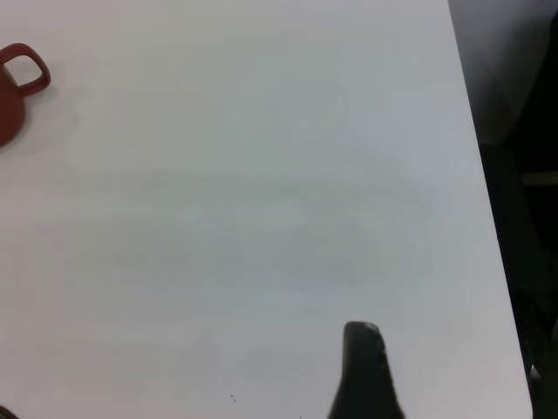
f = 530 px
The estimated depth of point <339, 371> from the camera is 45.6 centimetres.
In the depth comparison of point <238, 212> and point <406, 84>, the closer one is point <238, 212>.
The z-distance from the camera to point <329, 70> is 62.7 centimetres.
Point <130, 36> is at a depth of 63.5 centimetres.
Looking through the camera, point <255, 75> is about 61.7 centimetres away.
The estimated distance from point <130, 36> to point <255, 75> is 15.8 centimetres.
Measured from the camera, point <385, 122> is 59.3 centimetres away.
The estimated distance from point <339, 371> to point <385, 122> is 28.2 centimetres.
